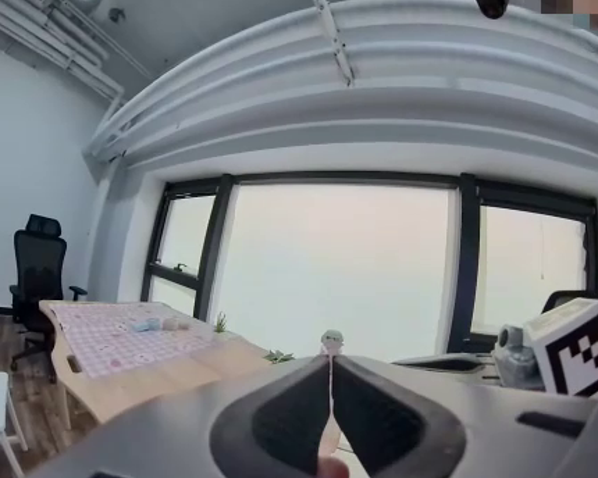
When you look at this photo, can you tell me which of the two, the spot at column 314, row 284 or the spot at column 203, row 160, is positioned farther away from the camera that took it?
=> The spot at column 203, row 160
Give the 3D distance separating the spot at column 320, row 64 and the spot at column 256, row 141.
=> About 0.6 m
Guess how far the spot at column 309, row 311 is from the lens.
=> About 1.2 m
Estimate how far from the lens the spot at column 451, row 285 is.
=> About 0.9 m
Estimate the distance between the camera and the spot at column 320, row 64.
=> About 0.8 m
How far does the spot at column 256, row 141 lie from the point of view of this shot?
=> About 1.3 m
